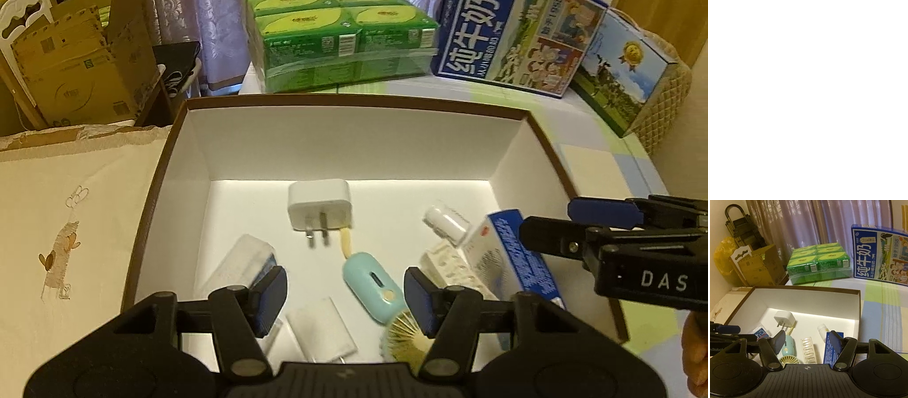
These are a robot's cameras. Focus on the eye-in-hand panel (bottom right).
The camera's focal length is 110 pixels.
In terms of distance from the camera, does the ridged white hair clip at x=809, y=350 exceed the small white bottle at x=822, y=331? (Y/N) N
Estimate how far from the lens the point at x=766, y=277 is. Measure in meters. 1.081 m
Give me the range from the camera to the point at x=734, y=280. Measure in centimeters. 128.0 cm
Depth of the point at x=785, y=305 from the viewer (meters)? 0.389 m
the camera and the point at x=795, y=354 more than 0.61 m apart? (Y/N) N
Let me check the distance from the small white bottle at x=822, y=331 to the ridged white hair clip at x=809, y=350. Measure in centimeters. 7.5 cm
